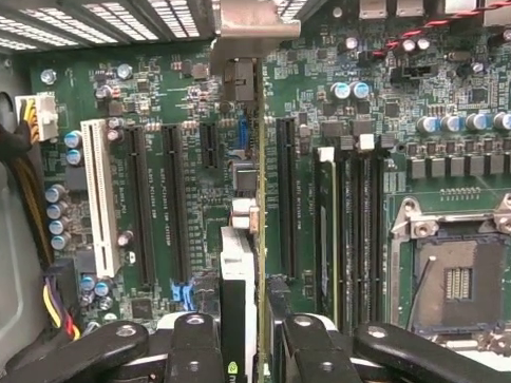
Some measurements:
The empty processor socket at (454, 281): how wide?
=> 47 millimetres wide.
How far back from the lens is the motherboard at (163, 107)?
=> 227 millimetres from the camera.
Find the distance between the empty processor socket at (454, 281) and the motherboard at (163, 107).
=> Estimated: 192 millimetres.
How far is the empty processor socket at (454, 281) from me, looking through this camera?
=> Somewhere near 235 millimetres.
